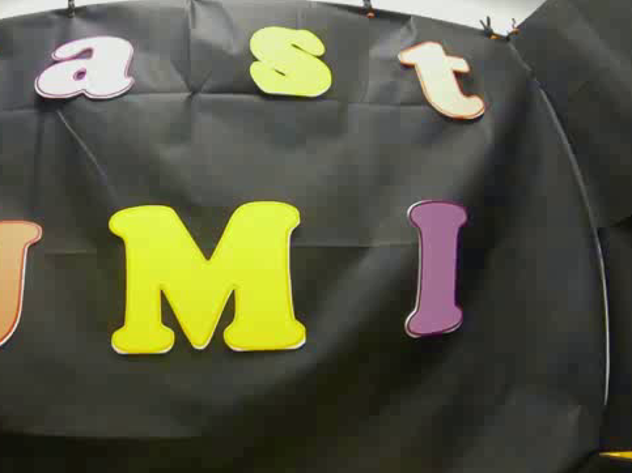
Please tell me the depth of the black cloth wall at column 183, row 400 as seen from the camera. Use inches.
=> 22.5 in
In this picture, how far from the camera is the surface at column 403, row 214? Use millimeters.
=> 793 mm
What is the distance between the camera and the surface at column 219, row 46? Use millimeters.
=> 819 mm
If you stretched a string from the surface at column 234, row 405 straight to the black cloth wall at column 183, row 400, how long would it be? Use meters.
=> 0.082 m
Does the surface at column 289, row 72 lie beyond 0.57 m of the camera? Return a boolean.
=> True
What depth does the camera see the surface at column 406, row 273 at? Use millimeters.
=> 754 mm
